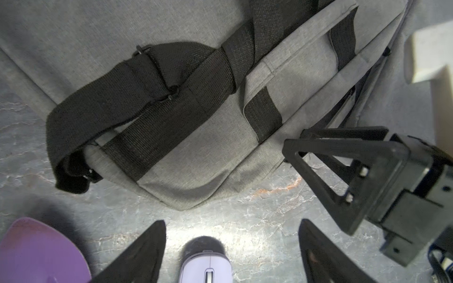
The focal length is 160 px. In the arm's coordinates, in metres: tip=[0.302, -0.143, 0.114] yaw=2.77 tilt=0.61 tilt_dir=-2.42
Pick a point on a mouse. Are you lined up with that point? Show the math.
Mouse: at (206, 264)
Going straight down, the gripper lands at: (207, 199)
Offset right in the image: about 0.003 m
Offset up in the image: about -0.071 m
Image right, in the arm's axes = (cos(yaw), sin(yaw)) = (cos(2.77), sin(2.77)) = (-0.932, 0.363)
Image up, in the arm's axes = (-sin(yaw), cos(yaw)) = (-0.363, -0.932)
Move = offset right * image right + offset up * image up = 0.003 * (-0.932, 0.363) + (-0.071) * (-0.363, -0.932) = (0.023, 0.067) m
New position = tip + move = (0.302, -0.143) + (0.023, 0.067) = (0.325, -0.076) m
Distance to move = sqrt(0.023^2 + 0.067^2) = 0.071 m
Lined up (within 0.02 m)? 0.071 >= 0.02, so no
